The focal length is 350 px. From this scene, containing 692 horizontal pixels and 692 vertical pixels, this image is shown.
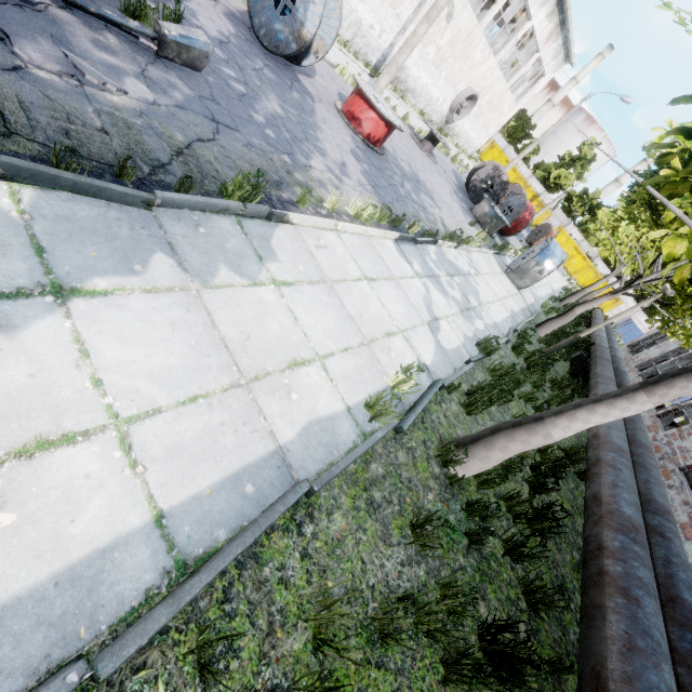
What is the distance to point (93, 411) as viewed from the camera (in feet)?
6.98

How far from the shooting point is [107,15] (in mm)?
4188

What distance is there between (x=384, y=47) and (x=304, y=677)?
24.0 meters

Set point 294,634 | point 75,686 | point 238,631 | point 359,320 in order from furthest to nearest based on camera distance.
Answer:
point 359,320
point 294,634
point 238,631
point 75,686

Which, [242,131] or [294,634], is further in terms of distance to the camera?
[242,131]

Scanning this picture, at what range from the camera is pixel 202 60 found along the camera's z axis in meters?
5.27

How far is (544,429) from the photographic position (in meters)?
3.64

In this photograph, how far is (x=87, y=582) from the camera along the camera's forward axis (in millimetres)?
1729

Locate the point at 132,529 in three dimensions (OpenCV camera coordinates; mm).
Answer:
(-1207, 1036, 1955)

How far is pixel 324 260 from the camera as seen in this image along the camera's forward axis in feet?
16.4

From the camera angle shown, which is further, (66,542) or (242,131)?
(242,131)

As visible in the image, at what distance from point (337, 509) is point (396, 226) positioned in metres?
6.46

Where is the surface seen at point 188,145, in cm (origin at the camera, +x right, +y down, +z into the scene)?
(-193, -246, 425)

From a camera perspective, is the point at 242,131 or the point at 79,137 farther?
the point at 242,131

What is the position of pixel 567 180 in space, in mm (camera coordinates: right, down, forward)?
(29896, -22440, 46781)

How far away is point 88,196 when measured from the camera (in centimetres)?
291

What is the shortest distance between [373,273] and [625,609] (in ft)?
16.0

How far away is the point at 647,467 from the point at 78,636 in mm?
8253

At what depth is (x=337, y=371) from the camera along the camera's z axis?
3875 millimetres

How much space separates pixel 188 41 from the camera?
4949 millimetres

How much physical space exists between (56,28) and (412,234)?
664cm

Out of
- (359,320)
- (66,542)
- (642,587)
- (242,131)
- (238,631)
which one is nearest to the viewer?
(66,542)

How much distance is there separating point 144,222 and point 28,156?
0.88m
